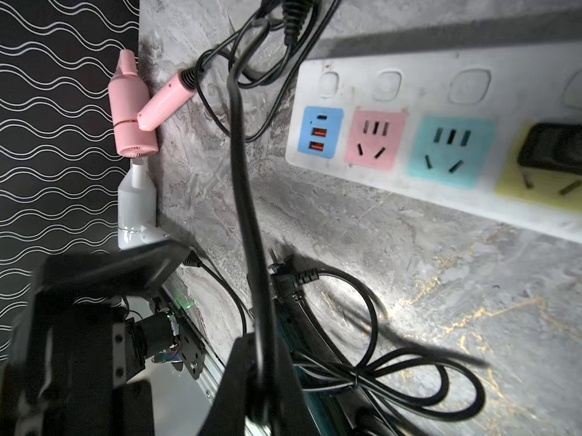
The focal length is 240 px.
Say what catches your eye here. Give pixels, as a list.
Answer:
- thin black cord (242, 169)

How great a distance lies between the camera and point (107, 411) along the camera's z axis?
0.409 feet

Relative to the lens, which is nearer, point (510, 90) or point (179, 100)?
point (510, 90)

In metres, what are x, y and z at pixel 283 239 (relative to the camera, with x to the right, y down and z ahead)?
(-0.010, 0.021, 0.266)

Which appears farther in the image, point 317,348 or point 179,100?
point 179,100

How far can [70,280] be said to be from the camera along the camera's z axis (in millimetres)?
136

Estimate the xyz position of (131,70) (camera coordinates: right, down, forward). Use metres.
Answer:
(-0.263, -0.228, 0.369)

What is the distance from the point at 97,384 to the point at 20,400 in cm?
3.3

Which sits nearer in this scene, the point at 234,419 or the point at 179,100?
the point at 234,419

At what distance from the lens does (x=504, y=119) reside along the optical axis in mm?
134

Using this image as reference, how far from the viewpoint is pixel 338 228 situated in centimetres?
22.6

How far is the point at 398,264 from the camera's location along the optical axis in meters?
0.201

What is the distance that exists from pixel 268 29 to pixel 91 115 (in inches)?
17.19

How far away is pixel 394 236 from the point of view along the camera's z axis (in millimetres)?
200

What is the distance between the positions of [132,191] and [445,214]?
42.8 centimetres

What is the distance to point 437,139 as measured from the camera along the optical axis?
0.151 meters

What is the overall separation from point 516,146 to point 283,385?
14.8cm

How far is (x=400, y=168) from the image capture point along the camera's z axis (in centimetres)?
16.3
